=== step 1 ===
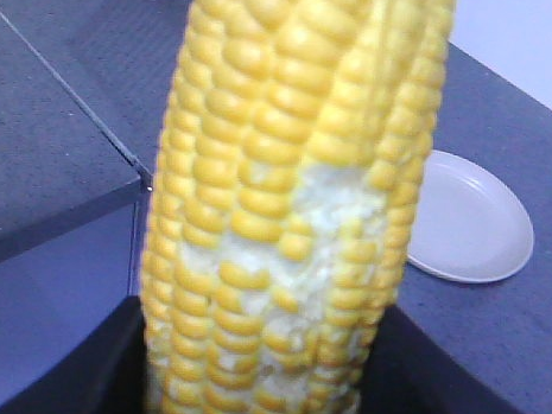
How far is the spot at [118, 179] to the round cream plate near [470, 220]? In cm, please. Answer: 39.6
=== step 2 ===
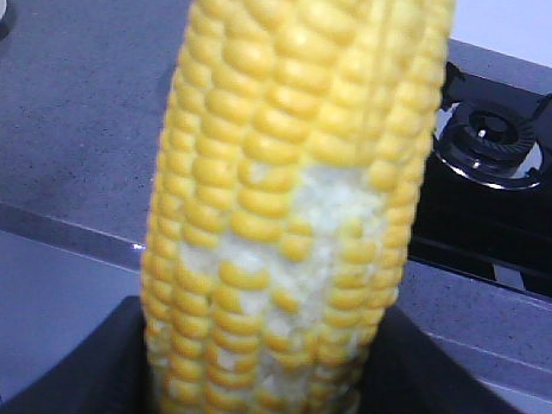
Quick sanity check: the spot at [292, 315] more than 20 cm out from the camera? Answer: nope
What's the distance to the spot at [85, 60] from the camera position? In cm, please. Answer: 72.1
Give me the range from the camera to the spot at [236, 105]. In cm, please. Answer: 8.5
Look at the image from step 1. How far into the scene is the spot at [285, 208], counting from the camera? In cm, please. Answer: 8.6
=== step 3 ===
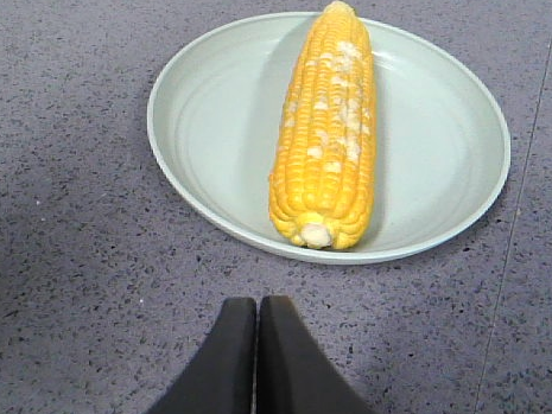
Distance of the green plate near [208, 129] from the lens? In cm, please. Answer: 34.5
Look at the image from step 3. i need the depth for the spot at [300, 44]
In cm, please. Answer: 38.7
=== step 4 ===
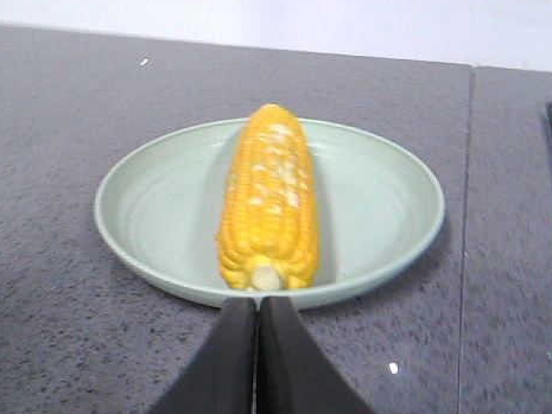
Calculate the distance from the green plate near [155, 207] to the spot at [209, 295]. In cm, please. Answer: 10.9
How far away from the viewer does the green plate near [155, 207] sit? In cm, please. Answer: 36.1
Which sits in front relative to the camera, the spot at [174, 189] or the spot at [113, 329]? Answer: spot at [113, 329]
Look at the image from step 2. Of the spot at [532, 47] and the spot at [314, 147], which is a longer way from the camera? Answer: spot at [532, 47]
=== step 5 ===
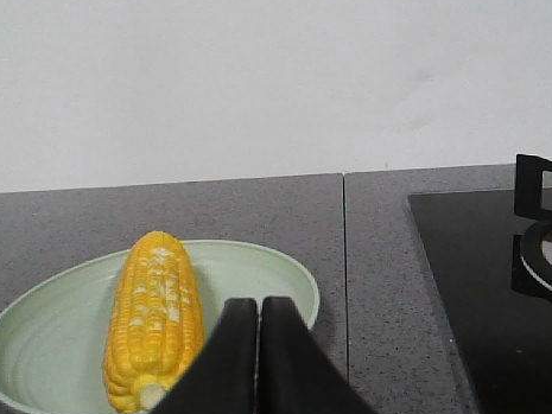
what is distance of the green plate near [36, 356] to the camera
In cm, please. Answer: 35.4
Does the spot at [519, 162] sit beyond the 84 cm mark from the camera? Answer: nope
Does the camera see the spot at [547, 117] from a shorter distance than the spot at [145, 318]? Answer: nope
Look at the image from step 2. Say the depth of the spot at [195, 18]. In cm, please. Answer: 8.9
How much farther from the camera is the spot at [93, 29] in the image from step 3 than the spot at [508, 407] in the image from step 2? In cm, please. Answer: 32.5
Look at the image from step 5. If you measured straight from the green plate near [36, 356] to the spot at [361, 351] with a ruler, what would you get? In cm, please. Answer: 19.5
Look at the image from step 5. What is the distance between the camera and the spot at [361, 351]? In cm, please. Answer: 34.9
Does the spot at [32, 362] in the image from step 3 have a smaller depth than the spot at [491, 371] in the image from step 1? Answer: yep
